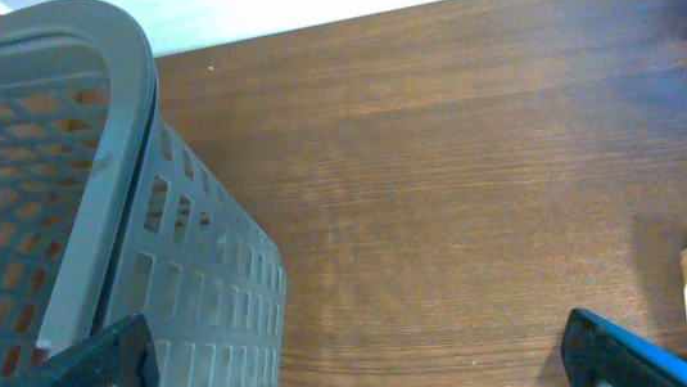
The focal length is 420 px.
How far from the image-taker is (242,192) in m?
0.483

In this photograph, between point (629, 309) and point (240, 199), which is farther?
point (240, 199)

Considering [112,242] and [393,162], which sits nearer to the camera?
[112,242]

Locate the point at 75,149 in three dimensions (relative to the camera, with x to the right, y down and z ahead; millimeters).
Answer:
(-202, -33, 320)

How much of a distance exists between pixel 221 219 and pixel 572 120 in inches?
13.67

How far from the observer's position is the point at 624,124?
0.390 meters

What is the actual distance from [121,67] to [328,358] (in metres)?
0.304

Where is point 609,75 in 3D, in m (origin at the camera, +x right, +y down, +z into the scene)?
(0.274, -0.122, 0.413)

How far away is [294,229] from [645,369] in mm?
394

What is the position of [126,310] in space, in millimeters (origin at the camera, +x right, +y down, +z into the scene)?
(-84, 45, 164)

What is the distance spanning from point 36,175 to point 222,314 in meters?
0.234

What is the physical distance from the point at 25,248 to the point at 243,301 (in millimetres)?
265

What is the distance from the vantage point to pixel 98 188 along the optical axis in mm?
152

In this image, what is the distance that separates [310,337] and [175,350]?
7.97 inches

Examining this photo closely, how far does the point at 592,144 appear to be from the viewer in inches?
15.42

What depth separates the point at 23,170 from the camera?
359 mm

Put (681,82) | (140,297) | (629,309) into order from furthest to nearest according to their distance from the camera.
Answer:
1. (681,82)
2. (629,309)
3. (140,297)

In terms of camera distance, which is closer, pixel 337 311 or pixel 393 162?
pixel 337 311

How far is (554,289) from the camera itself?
0.354m

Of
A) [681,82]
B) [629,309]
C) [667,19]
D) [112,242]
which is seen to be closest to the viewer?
[112,242]

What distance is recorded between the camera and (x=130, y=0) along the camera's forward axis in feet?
1.759

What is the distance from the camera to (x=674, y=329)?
31.8 cm

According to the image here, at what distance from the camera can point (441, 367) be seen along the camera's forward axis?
1.170ft
